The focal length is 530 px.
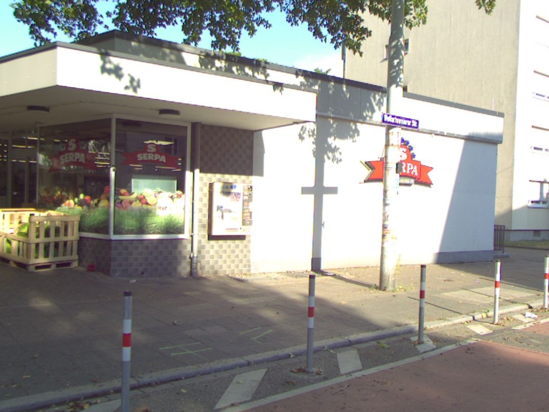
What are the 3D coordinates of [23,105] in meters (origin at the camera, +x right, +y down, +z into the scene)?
(-4.36, -1.68, 9.07)

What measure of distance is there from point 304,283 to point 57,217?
481 cm

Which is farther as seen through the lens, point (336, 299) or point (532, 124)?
point (532, 124)

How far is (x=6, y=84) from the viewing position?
788cm

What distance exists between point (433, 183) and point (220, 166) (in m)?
6.63

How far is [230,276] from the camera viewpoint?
1049 centimetres

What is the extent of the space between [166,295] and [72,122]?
15.7 ft

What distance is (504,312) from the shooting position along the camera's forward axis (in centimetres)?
875

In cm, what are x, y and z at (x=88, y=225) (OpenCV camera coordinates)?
(-356, 35, 996)

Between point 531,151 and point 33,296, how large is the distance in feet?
85.9

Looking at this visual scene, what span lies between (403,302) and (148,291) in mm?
4245

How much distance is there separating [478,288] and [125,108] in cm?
761

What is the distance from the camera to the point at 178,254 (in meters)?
10.3

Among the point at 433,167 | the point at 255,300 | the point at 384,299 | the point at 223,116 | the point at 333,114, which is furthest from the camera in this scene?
the point at 433,167

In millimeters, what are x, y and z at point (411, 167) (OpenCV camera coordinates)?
(3599, -967, 14032)

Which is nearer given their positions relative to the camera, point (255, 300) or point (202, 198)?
point (255, 300)

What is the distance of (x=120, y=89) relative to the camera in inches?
297

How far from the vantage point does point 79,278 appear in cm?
897

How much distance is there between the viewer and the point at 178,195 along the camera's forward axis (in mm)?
10239

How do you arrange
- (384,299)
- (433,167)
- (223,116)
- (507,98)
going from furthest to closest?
1. (507,98)
2. (433,167)
3. (223,116)
4. (384,299)

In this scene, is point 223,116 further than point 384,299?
Yes

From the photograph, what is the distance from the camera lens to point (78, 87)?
746cm

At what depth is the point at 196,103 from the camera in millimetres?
8558
